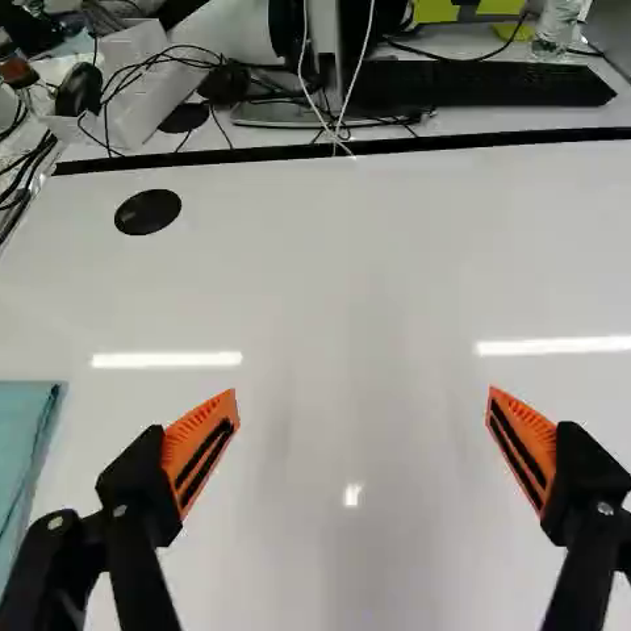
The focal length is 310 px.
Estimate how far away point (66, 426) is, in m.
0.29
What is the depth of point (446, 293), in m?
0.35
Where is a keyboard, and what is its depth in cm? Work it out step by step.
Location: (391, 84)
Edge pixels: (355, 84), (606, 84)
Span in pixels = 606 - 355 = 251 px
True span ≈ 41.7 cm
Distance = focal length × true span / span in pixels = 310 × 41.7 / 251 = 51.5 cm
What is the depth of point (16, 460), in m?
0.26
